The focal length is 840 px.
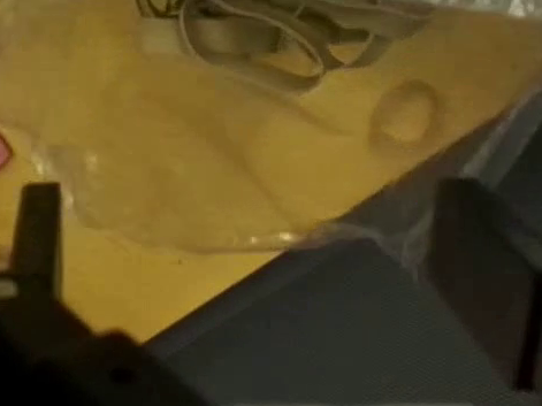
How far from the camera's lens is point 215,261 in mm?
598

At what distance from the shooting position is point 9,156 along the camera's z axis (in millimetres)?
518

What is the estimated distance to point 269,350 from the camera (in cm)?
62.1

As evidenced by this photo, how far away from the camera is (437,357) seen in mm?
552

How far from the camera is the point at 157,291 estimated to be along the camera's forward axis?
0.613m

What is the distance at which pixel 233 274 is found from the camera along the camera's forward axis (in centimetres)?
60.7
